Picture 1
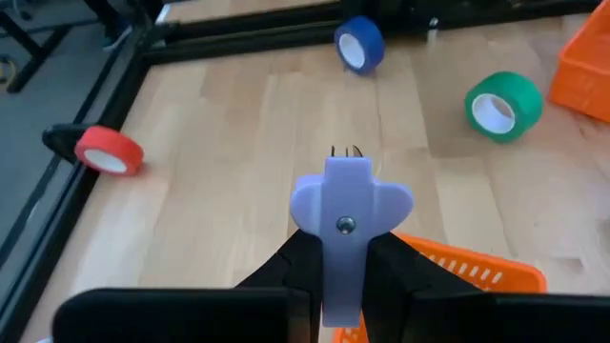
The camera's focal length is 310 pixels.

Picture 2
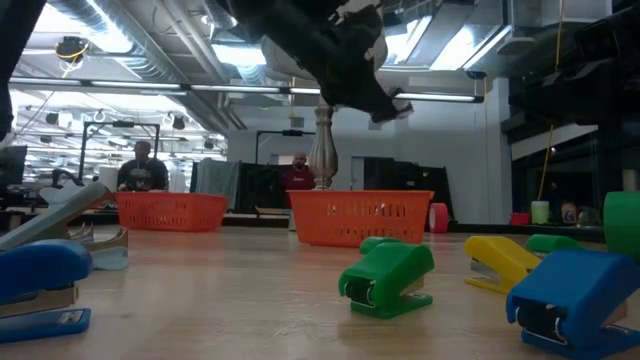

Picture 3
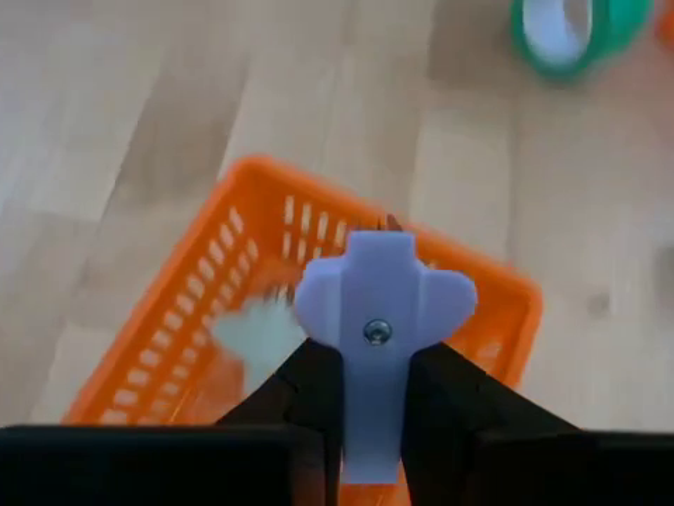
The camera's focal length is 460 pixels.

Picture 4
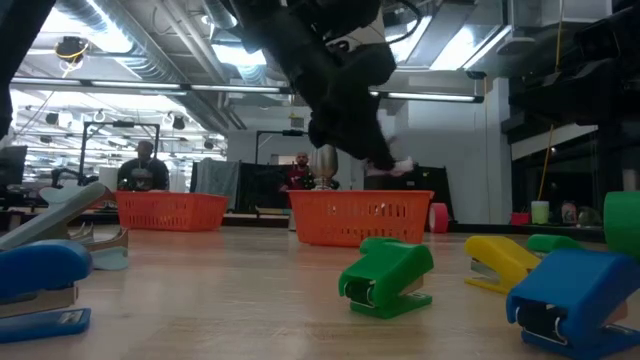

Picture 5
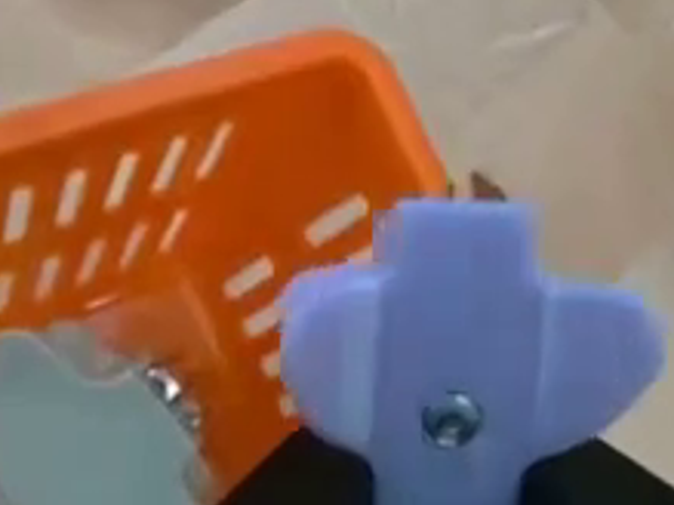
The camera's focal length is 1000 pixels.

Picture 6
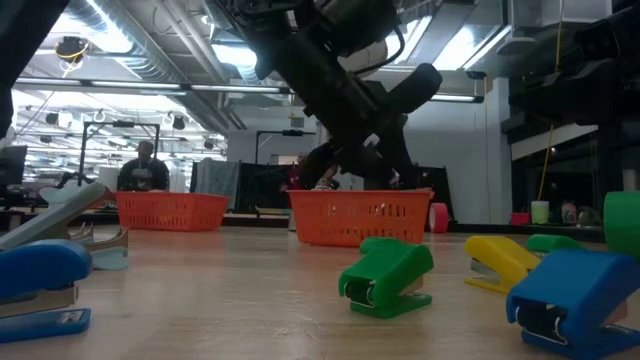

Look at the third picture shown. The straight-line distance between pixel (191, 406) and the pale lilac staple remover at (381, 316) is 0.13 m.
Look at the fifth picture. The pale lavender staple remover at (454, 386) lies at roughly 0.09 m from the camera.
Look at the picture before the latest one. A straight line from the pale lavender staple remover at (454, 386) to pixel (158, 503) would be 0.05 m long.
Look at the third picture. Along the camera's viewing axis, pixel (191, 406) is 0.18 m out.
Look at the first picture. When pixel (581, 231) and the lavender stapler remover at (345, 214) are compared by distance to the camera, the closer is the lavender stapler remover at (345, 214).
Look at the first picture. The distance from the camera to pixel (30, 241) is 0.31 m.
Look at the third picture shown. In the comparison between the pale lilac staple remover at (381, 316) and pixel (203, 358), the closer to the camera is the pale lilac staple remover at (381, 316).
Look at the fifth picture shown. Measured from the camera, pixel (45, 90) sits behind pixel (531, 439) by 0.08 m.
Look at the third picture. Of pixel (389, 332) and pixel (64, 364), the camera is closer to pixel (389, 332).
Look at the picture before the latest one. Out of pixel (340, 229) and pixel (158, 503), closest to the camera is pixel (158, 503).
